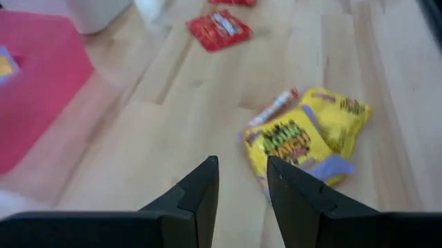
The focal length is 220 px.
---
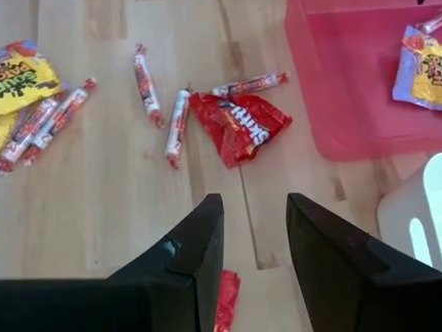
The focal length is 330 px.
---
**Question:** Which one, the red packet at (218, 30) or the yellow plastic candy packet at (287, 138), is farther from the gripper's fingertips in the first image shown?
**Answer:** red packet

